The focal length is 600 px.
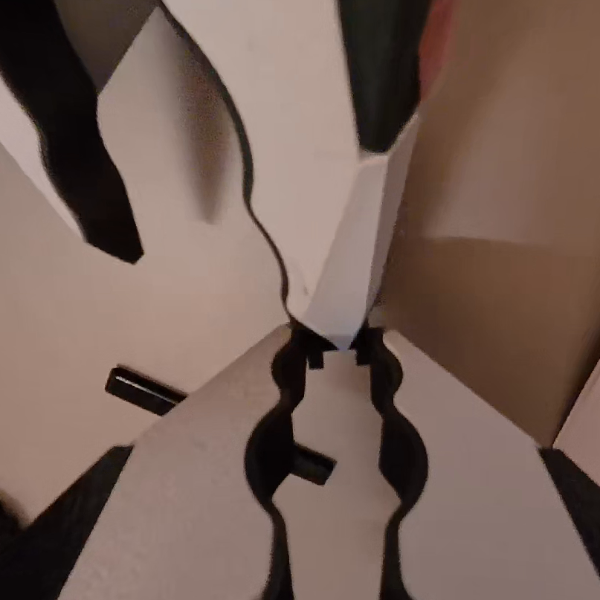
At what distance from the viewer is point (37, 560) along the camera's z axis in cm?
7.5

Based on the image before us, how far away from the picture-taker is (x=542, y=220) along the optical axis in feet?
0.63

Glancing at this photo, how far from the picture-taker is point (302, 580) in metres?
0.23

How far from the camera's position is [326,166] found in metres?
0.09

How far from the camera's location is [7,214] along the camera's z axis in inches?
8.28

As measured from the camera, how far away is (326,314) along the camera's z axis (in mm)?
118
